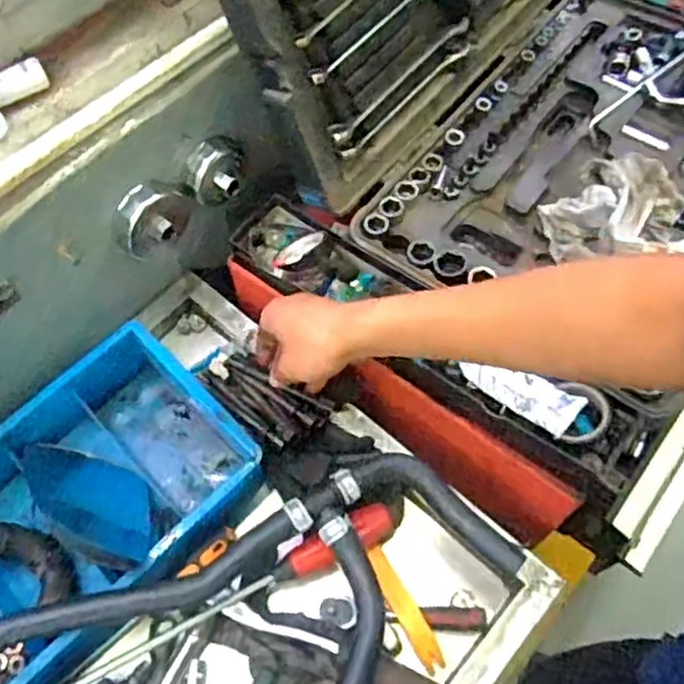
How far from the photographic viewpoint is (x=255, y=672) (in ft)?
2.074

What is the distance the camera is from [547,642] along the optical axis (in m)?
0.747

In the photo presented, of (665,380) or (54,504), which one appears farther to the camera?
(54,504)

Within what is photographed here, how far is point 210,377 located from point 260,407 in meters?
0.065

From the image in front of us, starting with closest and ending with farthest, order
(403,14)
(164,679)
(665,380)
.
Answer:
(665,380)
(164,679)
(403,14)

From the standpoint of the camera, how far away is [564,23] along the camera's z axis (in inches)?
34.93

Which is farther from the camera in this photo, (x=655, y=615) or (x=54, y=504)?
(x=655, y=615)

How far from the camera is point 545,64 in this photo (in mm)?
859

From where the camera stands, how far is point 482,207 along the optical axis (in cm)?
76.8

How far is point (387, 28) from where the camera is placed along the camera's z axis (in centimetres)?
70.3

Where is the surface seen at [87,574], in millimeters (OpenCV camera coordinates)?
(-241, 219, 659)

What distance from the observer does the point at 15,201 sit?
55.9 cm

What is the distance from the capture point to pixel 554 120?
824 millimetres

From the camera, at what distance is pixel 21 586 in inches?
26.16

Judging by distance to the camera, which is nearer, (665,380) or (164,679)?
(665,380)

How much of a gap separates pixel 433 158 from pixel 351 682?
52.2 centimetres

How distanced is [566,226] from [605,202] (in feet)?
0.146

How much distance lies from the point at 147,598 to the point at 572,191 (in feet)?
1.867

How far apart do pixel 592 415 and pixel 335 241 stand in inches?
11.59

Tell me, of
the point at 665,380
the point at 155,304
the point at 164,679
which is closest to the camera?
the point at 665,380

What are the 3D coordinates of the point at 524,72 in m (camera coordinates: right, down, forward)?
(0.218, -0.324, 0.849)

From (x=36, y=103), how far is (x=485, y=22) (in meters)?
0.519

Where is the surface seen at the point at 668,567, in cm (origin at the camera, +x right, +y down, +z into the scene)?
(33.1, 22.9, 76.4)
